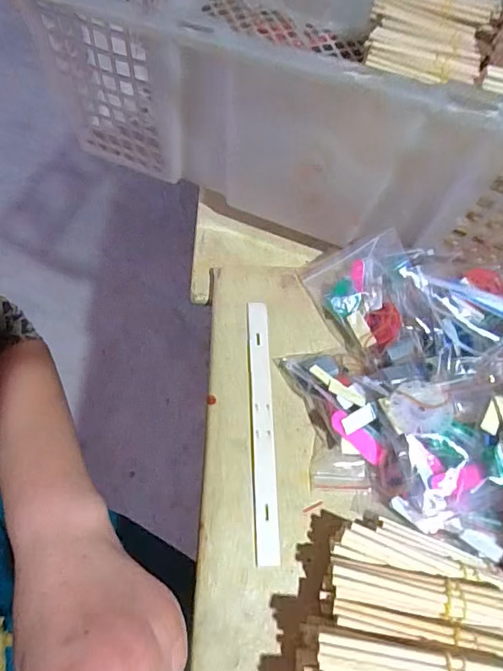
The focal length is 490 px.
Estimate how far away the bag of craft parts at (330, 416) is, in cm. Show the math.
Edges: (317, 353), (357, 489)
Actual size ≈ 10.3 cm
Size in pixels = √((357 − 317)² + (489 − 353)²) = 142 px
Distance from the camera = focal length × actual size / size in pixels = 490 × 10.3 / 142 = 35.5 cm
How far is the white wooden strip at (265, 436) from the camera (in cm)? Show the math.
Edges: (257, 302), (268, 568)
Actual size ≈ 19.8 cm
Size in pixels = √((268 − 257)² + (568 − 302)²) = 266 px
Distance from the camera = focal length × actual size / size in pixels = 490 × 19.8 / 266 = 36.5 cm
